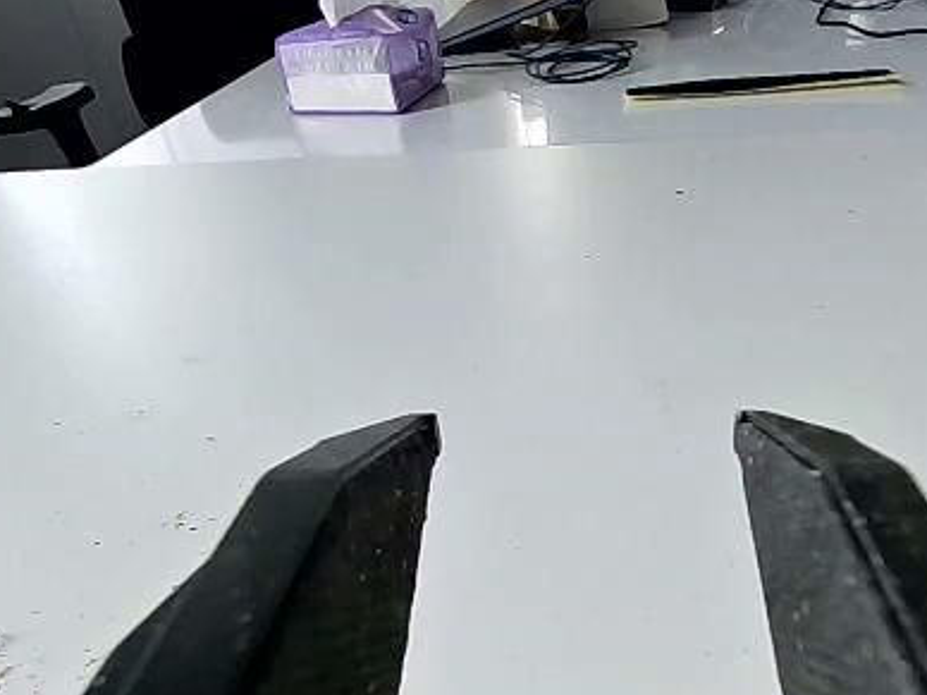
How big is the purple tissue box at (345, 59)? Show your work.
Physical size ≈ 14.4 cm
Endpoints: (278, 59), (440, 59)
Apparent size = 440 - 278 = 162 px
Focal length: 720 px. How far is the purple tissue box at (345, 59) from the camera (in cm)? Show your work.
Distance from the camera = focal length · physical size / apparent size = 720 · 14.4 / 162 = 64.0 cm
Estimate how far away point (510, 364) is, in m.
0.30
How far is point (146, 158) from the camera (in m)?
0.60
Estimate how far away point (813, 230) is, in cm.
39.9
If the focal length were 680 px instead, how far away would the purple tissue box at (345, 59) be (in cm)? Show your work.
Distance from the camera = focal length · physical size / apparent size = 680 · 14.4 / 162 = 60.4 cm
